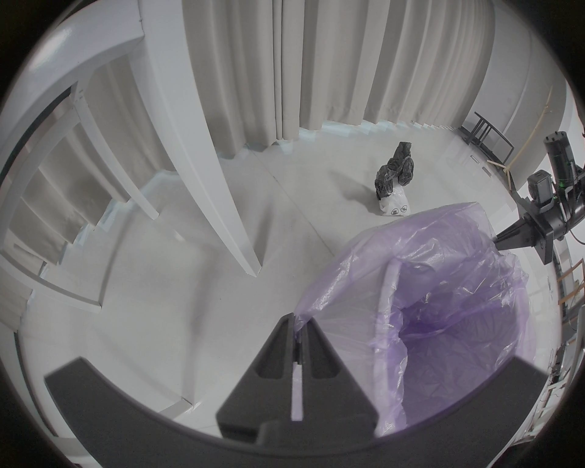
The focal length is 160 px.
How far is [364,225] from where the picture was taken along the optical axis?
0.398m

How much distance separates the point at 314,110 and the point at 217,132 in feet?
1.261

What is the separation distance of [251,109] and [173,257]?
0.497 m

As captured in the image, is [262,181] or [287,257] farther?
[262,181]

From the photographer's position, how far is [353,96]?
536mm

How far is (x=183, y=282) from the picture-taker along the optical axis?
0.987 feet

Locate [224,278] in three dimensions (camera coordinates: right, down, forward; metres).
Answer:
(-0.145, 0.092, 0.313)

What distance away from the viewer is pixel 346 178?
1.605ft

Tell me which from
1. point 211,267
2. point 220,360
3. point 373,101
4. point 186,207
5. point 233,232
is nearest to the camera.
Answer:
point 233,232

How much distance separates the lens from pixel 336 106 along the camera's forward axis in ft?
1.965

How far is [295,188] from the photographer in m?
0.453

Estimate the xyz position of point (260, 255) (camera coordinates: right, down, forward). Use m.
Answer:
(-0.071, 0.044, 0.346)

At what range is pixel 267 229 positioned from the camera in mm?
380

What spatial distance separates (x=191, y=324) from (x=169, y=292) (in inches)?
3.63

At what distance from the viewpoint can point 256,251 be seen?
35.0cm

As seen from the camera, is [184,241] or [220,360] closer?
[220,360]

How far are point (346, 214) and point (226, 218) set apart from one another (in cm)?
33.8

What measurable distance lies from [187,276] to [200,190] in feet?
0.936

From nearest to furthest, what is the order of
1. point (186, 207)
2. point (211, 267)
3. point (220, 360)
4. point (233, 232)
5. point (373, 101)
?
point (233, 232) → point (220, 360) → point (211, 267) → point (186, 207) → point (373, 101)

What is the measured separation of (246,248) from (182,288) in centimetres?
21.4

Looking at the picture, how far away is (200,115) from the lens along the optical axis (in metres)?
0.075

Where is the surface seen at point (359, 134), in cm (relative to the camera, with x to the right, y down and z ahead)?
(34.6, -52.2, 68.9)

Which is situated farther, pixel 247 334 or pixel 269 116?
pixel 269 116
